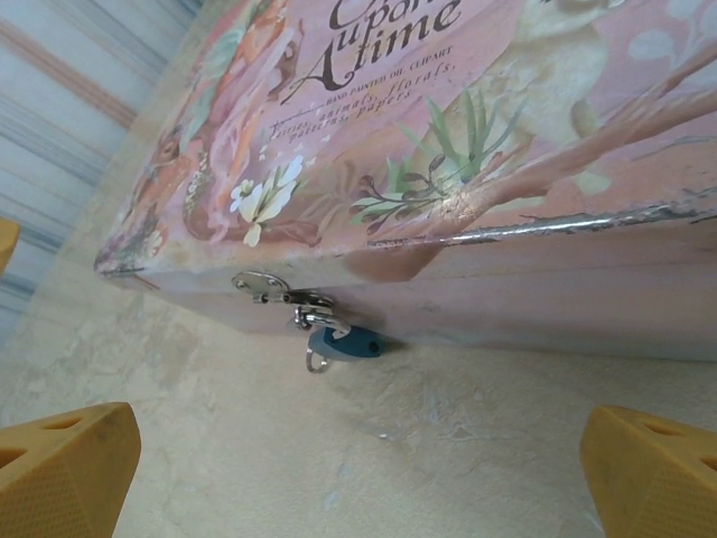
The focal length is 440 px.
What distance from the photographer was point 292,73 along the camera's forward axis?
0.550ft

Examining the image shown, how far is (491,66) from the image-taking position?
101 mm

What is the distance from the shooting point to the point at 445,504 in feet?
0.487

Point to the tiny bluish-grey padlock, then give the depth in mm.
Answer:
[356, 341], 175 mm

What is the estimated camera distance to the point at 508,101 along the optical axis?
0.093m

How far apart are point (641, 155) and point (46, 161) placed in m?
0.755

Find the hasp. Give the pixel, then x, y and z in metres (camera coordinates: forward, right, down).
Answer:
(264, 285), at (0.137, -0.028, 0.006)

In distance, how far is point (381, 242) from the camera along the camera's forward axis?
9.9 centimetres

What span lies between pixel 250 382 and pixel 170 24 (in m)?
0.722

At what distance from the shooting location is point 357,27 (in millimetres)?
151

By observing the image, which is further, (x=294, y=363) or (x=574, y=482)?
(x=294, y=363)

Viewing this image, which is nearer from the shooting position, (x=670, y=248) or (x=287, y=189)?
(x=670, y=248)

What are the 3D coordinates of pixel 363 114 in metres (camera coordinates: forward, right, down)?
(0.126, 0.002, -0.043)

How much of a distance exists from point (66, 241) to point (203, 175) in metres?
0.527

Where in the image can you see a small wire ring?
(317, 362)

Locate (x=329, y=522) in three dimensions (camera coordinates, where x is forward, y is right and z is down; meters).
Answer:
(0.172, -0.010, 0.101)

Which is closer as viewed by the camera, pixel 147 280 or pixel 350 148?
pixel 350 148

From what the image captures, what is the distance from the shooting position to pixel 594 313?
0.353ft

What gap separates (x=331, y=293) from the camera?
141 millimetres

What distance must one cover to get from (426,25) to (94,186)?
69.7 cm
